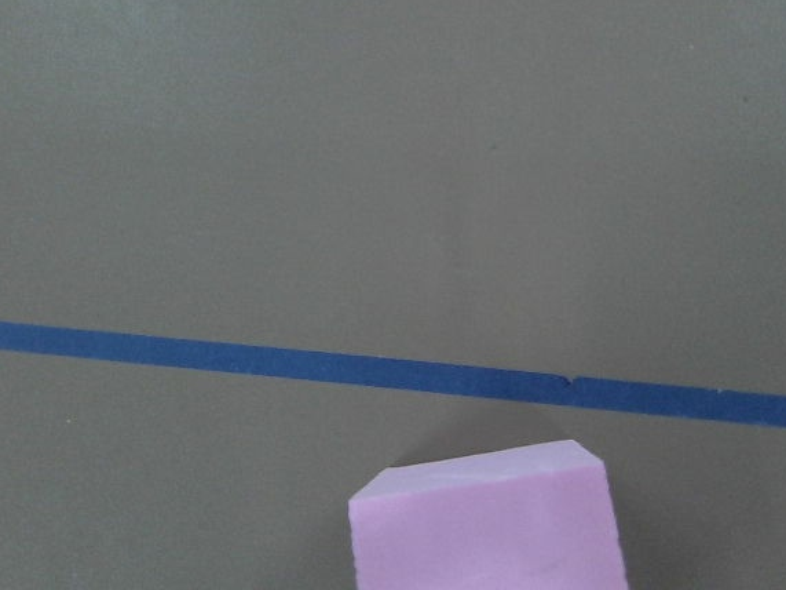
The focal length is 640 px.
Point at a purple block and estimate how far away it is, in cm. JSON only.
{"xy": [519, 517], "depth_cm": 14.9}
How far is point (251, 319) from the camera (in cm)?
22.6
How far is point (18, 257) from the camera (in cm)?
23.9
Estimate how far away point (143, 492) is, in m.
0.221
